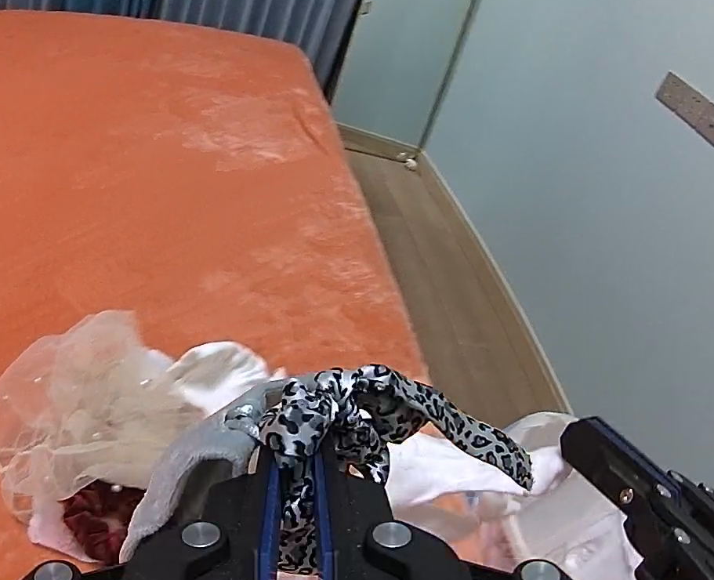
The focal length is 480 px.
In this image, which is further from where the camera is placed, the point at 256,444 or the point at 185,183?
the point at 185,183

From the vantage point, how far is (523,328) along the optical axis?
1511mm

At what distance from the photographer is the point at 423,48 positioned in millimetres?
2001

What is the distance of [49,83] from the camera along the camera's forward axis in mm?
759

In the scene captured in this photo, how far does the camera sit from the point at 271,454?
0.362ft

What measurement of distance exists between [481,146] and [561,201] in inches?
20.45

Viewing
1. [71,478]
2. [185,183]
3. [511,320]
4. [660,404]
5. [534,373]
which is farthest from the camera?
[511,320]

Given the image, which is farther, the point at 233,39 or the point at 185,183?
the point at 233,39

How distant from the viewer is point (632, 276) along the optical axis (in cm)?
115.6

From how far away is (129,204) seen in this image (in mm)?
574

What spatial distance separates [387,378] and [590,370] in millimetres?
1306

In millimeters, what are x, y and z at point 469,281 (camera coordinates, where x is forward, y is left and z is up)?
(1692, -403, 32)

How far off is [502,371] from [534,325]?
20.3cm

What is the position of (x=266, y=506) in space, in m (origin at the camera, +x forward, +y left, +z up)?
(0.089, 0.017, -0.043)

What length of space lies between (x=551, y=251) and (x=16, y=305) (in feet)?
4.701

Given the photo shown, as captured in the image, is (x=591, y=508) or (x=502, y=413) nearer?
(x=591, y=508)

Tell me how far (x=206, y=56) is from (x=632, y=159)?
117.7 centimetres

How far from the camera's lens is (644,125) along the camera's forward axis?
1.126 metres

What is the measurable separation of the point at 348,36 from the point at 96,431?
198.9 centimetres

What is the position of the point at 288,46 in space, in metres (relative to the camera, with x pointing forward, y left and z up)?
(1.408, 0.198, 0.786)

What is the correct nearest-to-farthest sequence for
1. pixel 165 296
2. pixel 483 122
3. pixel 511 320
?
pixel 165 296 < pixel 511 320 < pixel 483 122

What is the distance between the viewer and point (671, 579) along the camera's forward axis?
3.81 inches

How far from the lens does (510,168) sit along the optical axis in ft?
5.490
